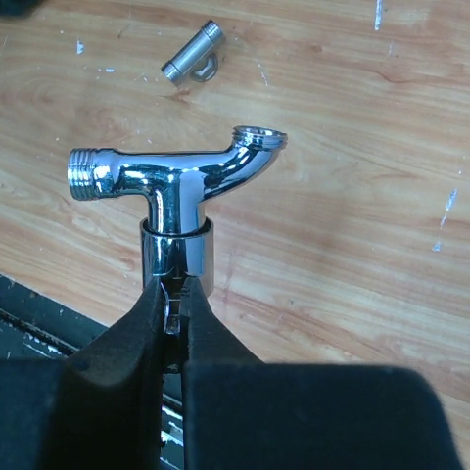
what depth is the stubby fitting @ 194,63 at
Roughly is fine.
32 centimetres.
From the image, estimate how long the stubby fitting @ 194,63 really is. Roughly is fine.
5 centimetres.
